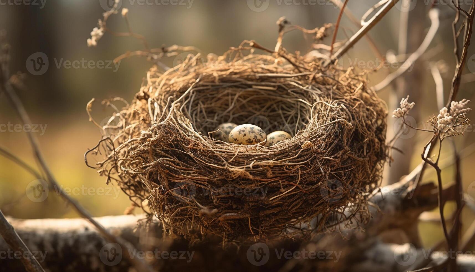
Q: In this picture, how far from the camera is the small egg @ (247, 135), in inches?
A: Around 11.9in
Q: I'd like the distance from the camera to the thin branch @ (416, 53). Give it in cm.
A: Around 40.0cm
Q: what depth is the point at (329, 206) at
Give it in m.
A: Around 0.258m
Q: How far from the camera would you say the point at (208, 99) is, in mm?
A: Around 331mm
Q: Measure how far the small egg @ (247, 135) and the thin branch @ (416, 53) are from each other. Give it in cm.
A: Around 18.7cm
